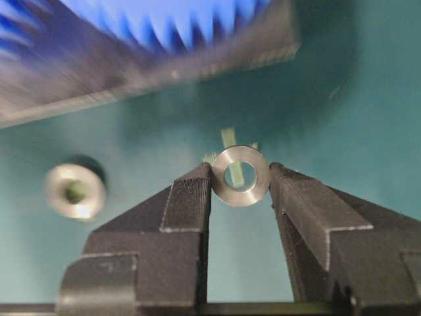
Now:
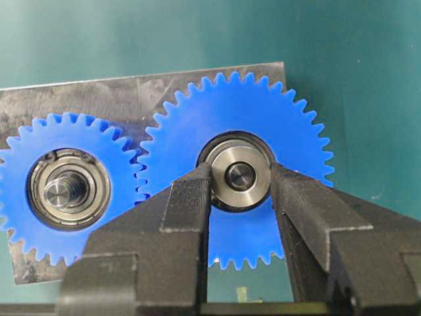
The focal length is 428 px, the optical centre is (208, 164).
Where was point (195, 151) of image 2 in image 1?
out of view
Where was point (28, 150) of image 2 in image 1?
out of view
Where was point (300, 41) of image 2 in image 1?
out of view
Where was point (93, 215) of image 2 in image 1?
out of view
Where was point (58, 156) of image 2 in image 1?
out of view
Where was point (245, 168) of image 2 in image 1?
moved
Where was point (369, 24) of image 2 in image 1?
out of view
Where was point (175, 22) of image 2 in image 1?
out of view
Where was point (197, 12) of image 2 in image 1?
out of view
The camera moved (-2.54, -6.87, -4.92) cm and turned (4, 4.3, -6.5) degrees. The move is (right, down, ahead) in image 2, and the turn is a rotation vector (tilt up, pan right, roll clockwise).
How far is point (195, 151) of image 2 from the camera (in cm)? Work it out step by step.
Match in image 1: out of view, so can't triangulate
Depth by eye ≈ 17.3 cm
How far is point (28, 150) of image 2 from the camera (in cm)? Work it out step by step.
Match in image 1: out of view, so can't triangulate
Depth by eye ≈ 17.1 cm
